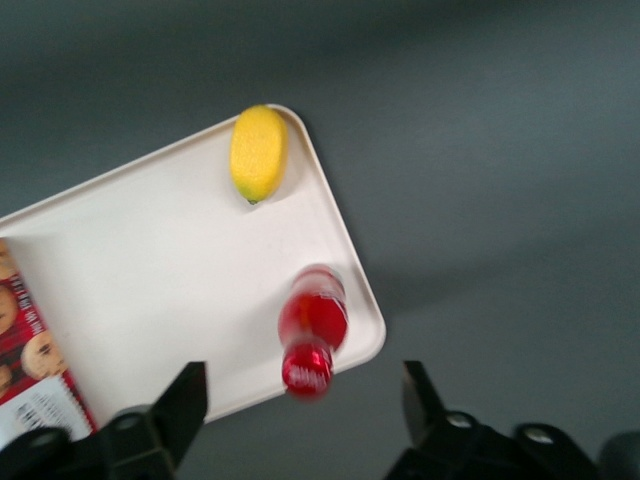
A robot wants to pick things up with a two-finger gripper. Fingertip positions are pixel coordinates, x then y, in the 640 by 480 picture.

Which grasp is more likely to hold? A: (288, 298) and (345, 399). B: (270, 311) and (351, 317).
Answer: A

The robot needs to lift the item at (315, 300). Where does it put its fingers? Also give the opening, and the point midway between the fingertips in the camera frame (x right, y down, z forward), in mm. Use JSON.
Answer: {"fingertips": [[269, 340], [349, 344]], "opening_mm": 50, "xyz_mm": [-9, 63, 237]}

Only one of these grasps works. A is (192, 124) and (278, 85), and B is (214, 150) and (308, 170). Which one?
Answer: B

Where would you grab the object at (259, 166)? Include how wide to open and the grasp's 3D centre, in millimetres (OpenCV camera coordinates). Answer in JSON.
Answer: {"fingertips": [[224, 151], [299, 163]], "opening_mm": 69, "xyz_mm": [-57, -76, 350]}

